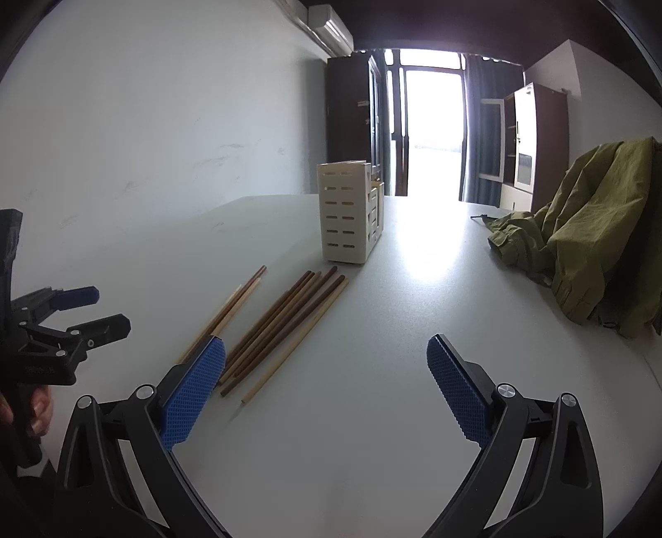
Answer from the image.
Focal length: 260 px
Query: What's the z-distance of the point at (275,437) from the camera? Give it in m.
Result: approximately 0.16 m
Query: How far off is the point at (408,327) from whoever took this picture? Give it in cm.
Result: approximately 28 cm
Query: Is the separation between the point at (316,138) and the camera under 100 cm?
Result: no
